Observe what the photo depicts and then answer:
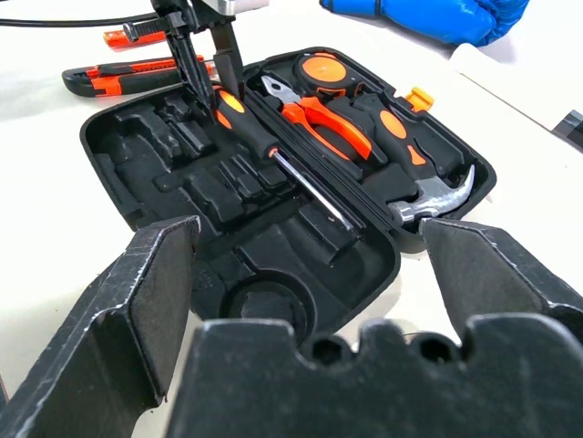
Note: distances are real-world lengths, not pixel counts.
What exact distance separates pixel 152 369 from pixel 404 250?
0.236 m

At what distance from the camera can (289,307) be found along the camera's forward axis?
8.83 inches

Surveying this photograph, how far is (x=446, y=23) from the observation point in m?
0.462

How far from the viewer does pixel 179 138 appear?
296mm

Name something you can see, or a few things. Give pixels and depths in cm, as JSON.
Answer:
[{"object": "screwdriver", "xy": [245, 126], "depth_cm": 29.2}]

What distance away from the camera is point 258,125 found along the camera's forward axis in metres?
0.298

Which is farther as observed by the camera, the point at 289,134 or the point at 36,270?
the point at 289,134

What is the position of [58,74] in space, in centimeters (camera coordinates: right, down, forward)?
(-22.2, -13.9, 34.8)

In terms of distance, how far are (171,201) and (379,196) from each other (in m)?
0.158

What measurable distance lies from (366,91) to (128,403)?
14.71 inches

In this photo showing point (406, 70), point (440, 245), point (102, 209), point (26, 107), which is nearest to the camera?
point (440, 245)

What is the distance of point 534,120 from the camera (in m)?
0.430

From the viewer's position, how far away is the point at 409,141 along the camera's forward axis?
0.325 metres

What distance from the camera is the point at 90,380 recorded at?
54 mm

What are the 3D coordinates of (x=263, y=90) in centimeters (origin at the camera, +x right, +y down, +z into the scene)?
(-2.3, -12.2, 34.8)

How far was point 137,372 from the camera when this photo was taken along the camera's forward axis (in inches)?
2.43

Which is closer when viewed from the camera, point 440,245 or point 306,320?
point 440,245

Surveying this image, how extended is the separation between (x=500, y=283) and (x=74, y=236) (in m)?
0.261
